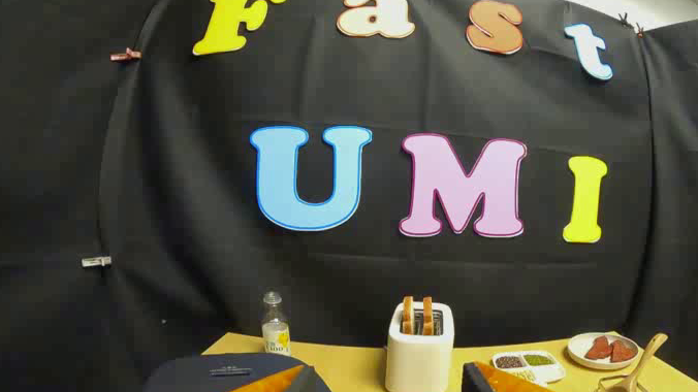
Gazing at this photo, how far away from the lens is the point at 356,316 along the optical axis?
0.828 m

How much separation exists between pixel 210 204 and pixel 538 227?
0.915m

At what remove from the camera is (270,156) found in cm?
87.4

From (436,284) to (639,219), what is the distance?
0.745 m

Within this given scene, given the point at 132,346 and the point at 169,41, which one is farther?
the point at 169,41

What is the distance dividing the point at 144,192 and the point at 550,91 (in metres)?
1.287

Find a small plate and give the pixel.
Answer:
(602, 350)

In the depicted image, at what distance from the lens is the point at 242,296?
2.736 ft

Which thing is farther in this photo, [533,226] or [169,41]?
[169,41]

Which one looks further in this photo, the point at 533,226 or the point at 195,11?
the point at 195,11

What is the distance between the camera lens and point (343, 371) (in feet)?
2.074

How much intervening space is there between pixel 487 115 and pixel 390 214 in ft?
1.377

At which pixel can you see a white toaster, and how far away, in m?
(419, 351), 0.516 m

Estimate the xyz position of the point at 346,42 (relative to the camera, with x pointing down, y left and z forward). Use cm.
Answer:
(-51.5, 2.1, 88.1)

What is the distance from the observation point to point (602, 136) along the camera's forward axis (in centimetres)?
80.3

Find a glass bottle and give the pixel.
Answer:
[275,324]

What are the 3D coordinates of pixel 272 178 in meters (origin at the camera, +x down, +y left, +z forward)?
(-0.053, 0.207, 0.868)

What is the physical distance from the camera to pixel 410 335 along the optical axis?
0.533m

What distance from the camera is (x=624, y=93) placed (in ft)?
2.584

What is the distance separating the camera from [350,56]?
2.882 ft
